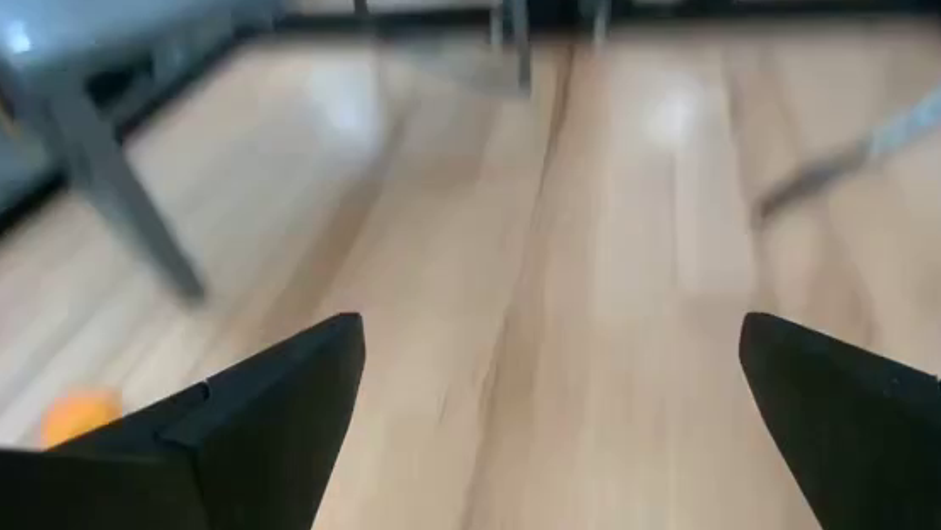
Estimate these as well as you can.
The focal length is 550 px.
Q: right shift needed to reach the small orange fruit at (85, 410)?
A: No.
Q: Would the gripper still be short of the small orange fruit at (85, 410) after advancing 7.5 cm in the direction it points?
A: Yes.
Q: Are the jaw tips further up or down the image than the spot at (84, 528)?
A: In the image, the jaw tips appear further up.
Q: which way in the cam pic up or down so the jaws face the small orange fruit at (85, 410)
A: Down in the wrist-cam view.
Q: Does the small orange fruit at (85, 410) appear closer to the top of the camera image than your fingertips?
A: No.
